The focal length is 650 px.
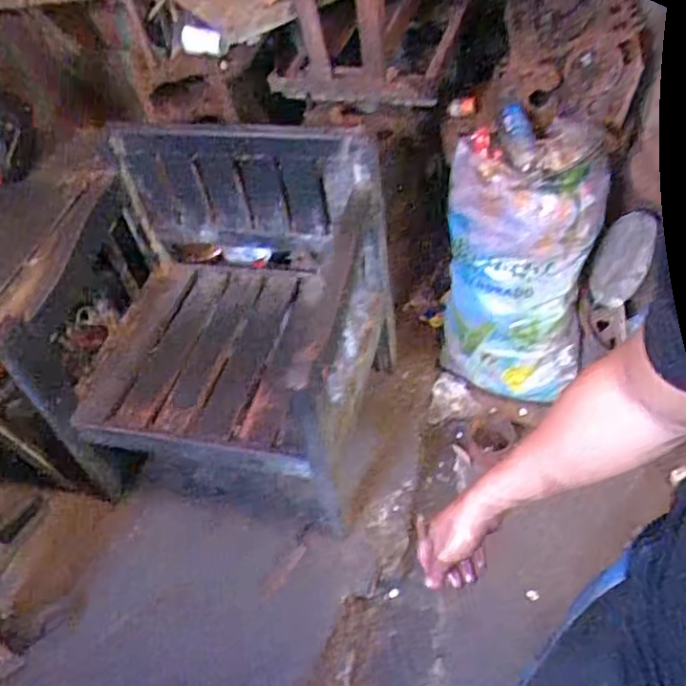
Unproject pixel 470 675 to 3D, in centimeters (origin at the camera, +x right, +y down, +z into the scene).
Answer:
(27.6, 72.0, 139.7)

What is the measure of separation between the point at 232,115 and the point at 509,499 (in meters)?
1.368

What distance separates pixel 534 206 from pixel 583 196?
0.412 feet

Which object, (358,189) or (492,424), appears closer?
(358,189)

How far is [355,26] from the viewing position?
1526mm

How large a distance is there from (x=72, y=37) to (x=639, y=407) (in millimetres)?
1772

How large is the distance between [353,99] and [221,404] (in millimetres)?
829

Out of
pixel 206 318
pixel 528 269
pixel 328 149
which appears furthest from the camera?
pixel 206 318

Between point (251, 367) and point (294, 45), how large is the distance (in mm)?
799

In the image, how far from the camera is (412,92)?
159.9cm

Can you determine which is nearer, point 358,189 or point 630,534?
point 358,189

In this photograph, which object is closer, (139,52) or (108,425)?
(108,425)

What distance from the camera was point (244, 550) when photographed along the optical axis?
1.505 metres

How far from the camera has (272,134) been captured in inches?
53.96

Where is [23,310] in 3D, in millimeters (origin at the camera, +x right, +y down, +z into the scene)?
(-662, -68, 1337)

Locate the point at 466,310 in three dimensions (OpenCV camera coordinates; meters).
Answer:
(0.313, -0.081, 1.637)

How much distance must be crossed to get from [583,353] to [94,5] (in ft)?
5.362

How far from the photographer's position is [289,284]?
1.698 metres

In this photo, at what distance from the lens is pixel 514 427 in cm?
175.8

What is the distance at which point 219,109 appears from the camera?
5.589 ft

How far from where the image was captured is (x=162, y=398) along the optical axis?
1.510 metres

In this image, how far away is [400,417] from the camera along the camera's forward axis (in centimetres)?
174.5

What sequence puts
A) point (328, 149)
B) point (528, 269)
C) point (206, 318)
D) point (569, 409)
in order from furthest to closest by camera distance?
point (206, 318)
point (528, 269)
point (328, 149)
point (569, 409)
